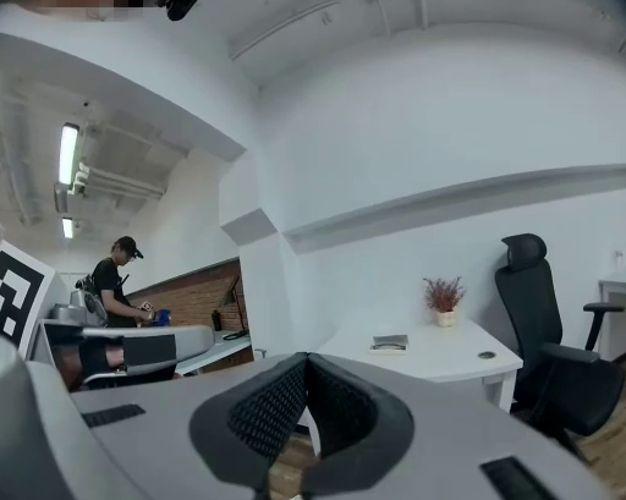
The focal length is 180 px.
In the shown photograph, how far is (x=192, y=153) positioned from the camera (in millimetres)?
2031

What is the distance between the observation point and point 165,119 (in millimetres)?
818

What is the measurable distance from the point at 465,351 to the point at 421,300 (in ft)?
1.524

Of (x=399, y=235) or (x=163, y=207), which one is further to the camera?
(x=163, y=207)

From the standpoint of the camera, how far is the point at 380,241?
1.091 metres

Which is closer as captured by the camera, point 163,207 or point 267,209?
point 267,209

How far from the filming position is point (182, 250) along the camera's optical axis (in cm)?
185.1

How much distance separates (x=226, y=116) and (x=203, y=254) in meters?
1.231

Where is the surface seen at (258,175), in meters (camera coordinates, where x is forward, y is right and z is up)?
(1.149, -0.355, 0.492)

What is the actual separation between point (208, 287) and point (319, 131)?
178.9cm

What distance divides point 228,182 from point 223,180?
0.076 metres

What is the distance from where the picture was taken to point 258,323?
1.213 meters

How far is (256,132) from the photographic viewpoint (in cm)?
136.0

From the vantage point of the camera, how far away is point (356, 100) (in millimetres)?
1087

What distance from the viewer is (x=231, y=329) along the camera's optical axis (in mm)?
1589

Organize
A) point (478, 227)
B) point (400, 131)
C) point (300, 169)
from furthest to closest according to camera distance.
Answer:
point (300, 169) > point (400, 131) > point (478, 227)

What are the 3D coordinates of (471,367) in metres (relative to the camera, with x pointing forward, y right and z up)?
(0.392, 0.481, -0.348)
